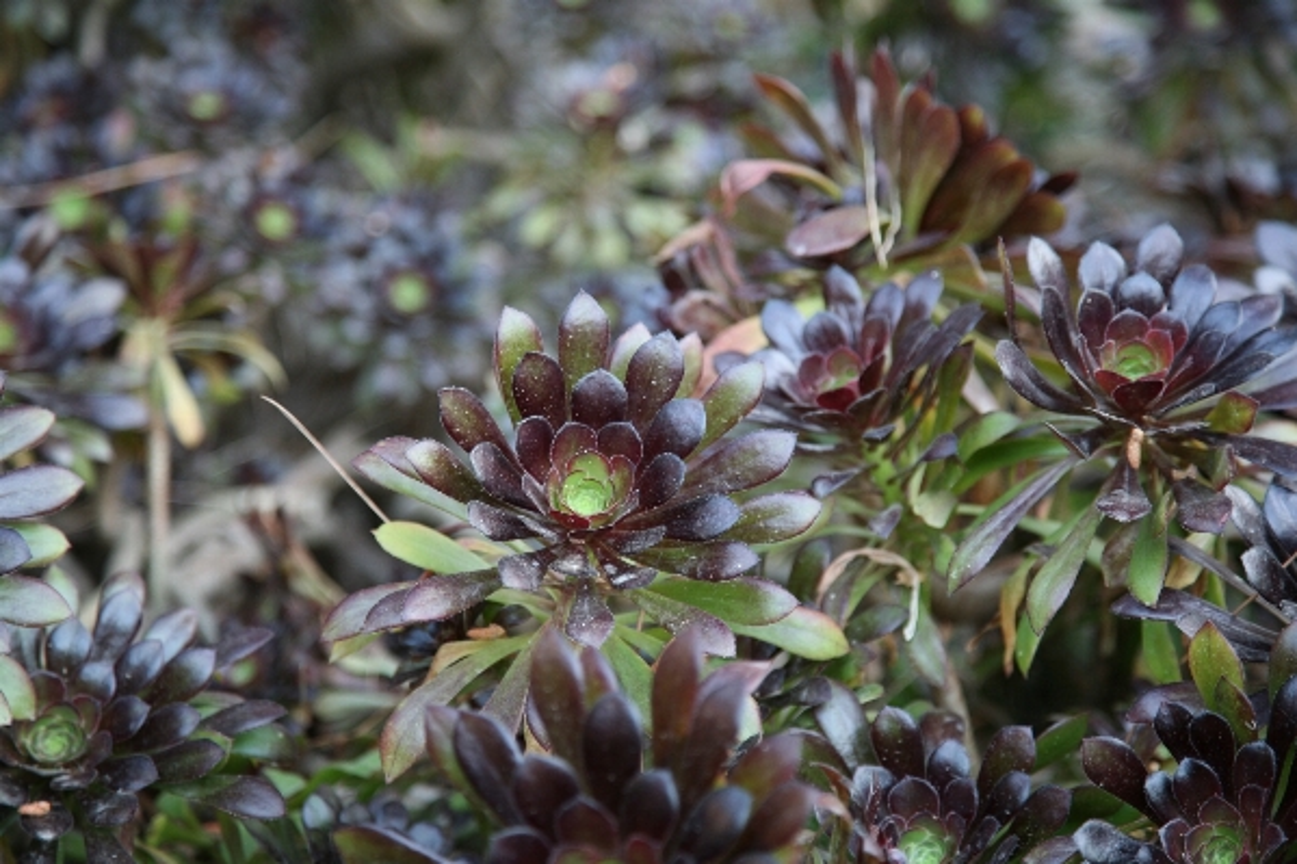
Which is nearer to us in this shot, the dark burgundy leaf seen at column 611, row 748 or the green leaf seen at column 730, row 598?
I'd say the dark burgundy leaf.

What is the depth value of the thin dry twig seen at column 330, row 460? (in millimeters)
About 673 millimeters.

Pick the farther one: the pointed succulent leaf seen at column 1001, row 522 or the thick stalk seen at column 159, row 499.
I'd go with the thick stalk.

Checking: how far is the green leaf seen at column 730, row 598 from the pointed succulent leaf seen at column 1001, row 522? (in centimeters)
Approximately 10.1 centimeters.

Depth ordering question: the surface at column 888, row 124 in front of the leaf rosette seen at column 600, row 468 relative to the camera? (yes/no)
no

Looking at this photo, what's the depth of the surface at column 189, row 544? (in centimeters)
Roughly 108.0 centimeters from the viewpoint.

